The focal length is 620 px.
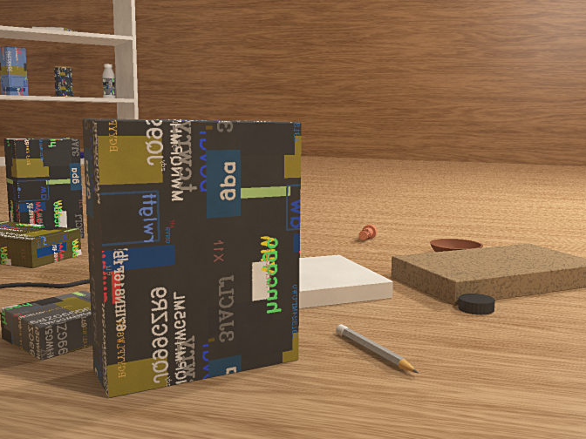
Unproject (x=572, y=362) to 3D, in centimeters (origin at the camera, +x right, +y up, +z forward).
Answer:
(24.3, -12.5, 53.1)

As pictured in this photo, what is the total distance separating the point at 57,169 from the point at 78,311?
0.498m

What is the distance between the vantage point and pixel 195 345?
49.0 centimetres

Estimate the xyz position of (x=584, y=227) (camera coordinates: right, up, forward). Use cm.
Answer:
(57.2, -1.6, 119.5)

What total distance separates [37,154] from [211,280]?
2.026 ft

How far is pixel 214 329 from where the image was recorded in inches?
19.51

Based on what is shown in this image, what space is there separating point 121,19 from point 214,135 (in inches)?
93.93

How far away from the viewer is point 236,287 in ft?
1.636

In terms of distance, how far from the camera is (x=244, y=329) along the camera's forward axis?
1.665 ft

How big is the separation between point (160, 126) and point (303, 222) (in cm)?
78.1

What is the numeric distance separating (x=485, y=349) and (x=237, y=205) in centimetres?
26.5

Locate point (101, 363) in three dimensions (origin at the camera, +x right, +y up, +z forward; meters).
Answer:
(-0.145, -0.109, 0.481)

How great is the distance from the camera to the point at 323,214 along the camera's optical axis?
1.319 meters

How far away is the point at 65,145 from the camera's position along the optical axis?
101.1 cm

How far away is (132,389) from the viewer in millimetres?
473

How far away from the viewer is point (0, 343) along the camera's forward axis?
57.5 centimetres

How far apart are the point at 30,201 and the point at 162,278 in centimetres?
61.0

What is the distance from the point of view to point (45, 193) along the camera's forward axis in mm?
1003
